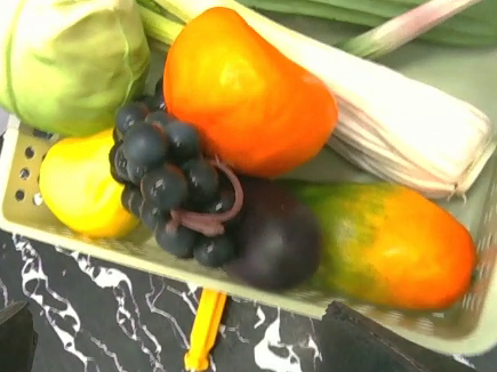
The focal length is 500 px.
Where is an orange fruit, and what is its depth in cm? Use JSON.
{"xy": [245, 74], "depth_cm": 20.0}
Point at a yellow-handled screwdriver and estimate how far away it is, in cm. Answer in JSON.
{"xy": [194, 365], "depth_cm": 32.7}
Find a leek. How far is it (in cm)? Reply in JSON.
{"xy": [395, 119], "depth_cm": 24.6}
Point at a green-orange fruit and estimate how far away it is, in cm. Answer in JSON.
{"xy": [383, 244], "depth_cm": 23.8}
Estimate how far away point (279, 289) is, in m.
0.23
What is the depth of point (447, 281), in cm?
23.1
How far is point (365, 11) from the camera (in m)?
0.27
